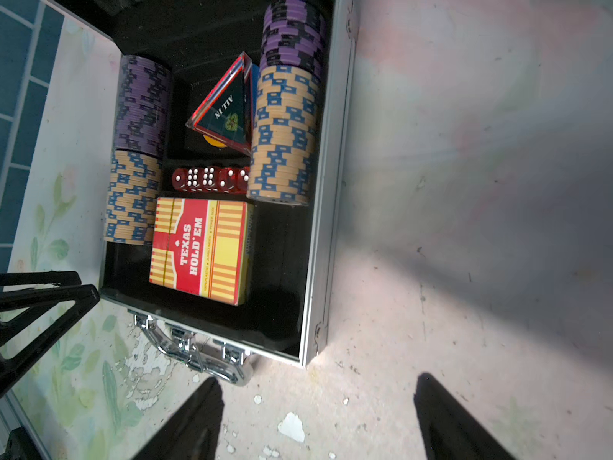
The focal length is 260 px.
Is distance camera to the spot at (367,418) smaller than 9 centimeters? Return a boolean.
False
Which is at less depth: the spot at (33,412) or the spot at (431,128)?
spot at (431,128)
Check whether the spot at (61,101) lies at a greater depth than the spot at (590,348). Return a boolean.
True
Give the depth of the spot at (412,158) relative to the camera. Give it in centimetres.
15.6
Where along the depth axis is the spot at (395,133), counting from the camera? Give it in centimetres.
16.1
